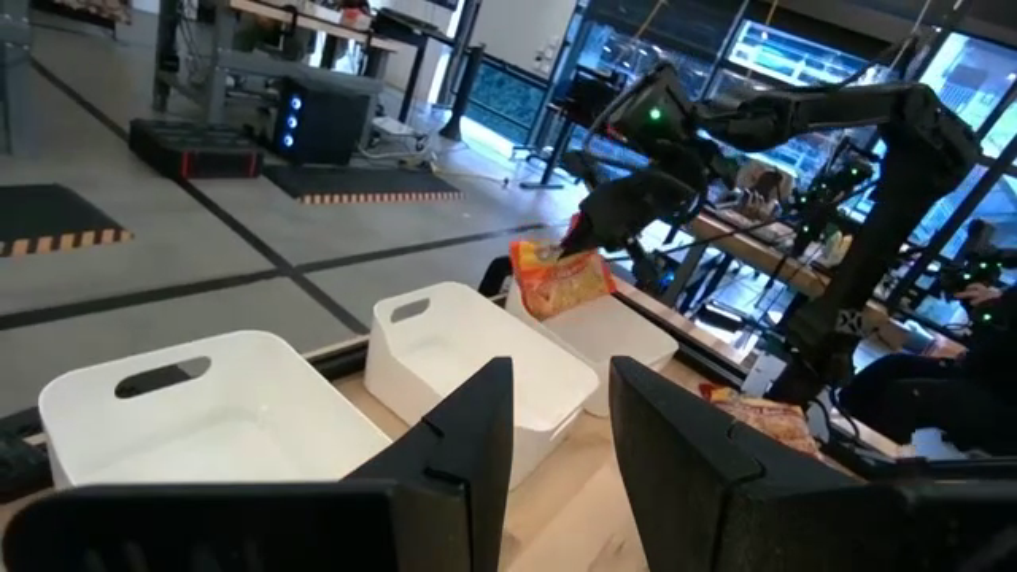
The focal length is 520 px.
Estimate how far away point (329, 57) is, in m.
3.432
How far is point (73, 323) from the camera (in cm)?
150.7
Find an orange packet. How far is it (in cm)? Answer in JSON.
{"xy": [563, 283], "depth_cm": 63.8}
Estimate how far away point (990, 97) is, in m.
3.472
